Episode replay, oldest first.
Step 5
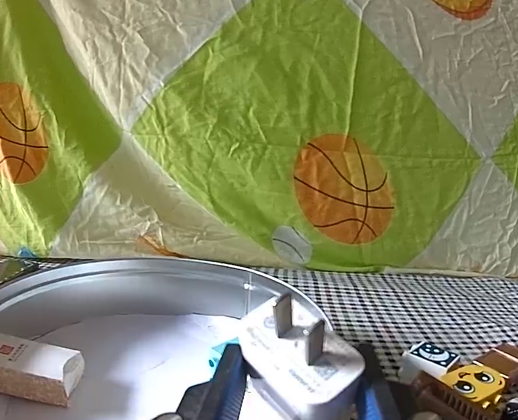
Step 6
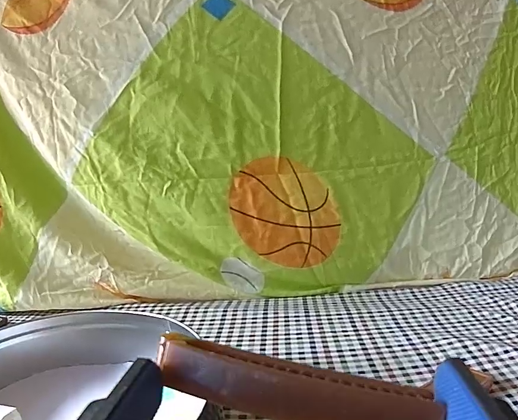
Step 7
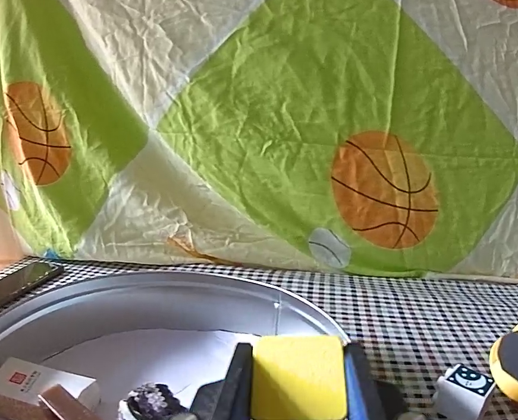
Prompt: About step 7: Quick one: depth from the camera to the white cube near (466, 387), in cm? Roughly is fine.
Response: About 20 centimetres.

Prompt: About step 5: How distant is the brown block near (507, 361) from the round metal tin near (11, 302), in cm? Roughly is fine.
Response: About 44 centimetres.

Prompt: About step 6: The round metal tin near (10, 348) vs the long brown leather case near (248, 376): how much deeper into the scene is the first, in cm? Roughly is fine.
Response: About 18 centimetres.

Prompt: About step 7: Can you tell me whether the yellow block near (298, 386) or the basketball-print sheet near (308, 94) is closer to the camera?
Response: The yellow block.

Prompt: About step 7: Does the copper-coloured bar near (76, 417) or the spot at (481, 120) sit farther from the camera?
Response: The spot at (481, 120).

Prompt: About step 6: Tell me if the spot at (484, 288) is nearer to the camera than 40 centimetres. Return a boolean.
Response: False

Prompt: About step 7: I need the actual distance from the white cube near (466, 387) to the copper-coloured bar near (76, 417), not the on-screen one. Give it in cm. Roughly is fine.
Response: About 25 centimetres.

